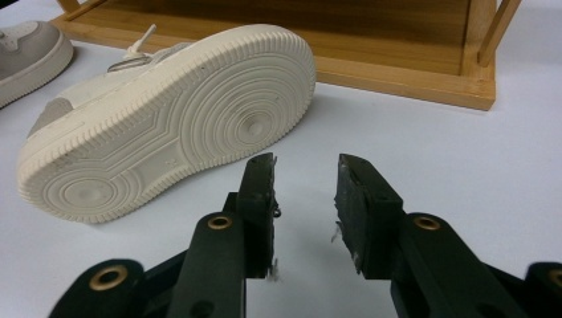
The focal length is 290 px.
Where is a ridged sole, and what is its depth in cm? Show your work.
Position in the image: (172, 119)
Edge pixels: (26, 197), (311, 55)
Size in pixels = √((311 − 26)² + (197 − 55)²) = 318 px
Real size ≈ 15.5 cm
Depth = focal length × real size / size in pixels = 290 × 15.5 / 318 = 14.1 cm
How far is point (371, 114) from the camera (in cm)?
19.5
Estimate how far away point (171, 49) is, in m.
0.159
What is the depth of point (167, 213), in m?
0.165
